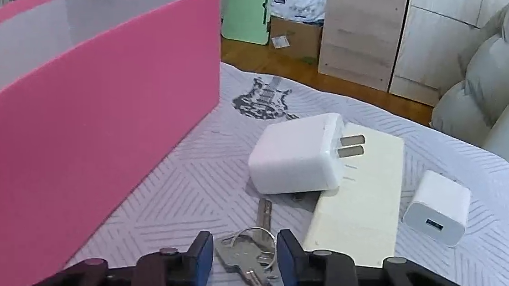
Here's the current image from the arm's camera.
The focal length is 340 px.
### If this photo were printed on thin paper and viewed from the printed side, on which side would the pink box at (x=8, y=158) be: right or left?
Left

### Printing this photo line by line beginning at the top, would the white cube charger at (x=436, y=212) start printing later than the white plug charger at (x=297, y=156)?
Yes

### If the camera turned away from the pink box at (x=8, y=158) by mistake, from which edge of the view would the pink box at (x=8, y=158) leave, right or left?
Left

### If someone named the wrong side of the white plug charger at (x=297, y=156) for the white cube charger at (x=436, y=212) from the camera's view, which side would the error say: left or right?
Left

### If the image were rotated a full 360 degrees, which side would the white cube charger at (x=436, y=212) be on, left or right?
Right

